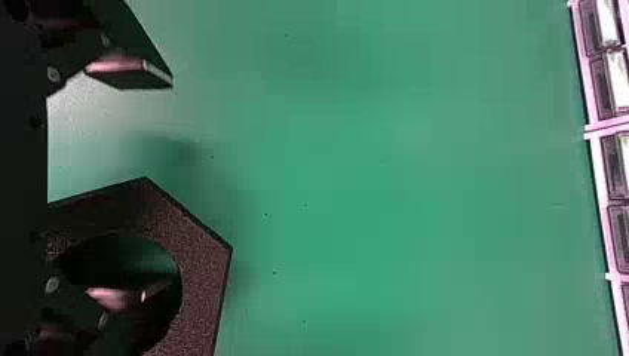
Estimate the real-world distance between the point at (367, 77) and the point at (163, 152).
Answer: I get 165 mm.
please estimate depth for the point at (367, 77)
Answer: The depth is 263 mm.
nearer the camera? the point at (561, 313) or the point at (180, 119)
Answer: The closer one is the point at (180, 119).
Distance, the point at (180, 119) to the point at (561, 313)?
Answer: 398 mm
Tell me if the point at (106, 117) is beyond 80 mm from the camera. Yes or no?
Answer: yes
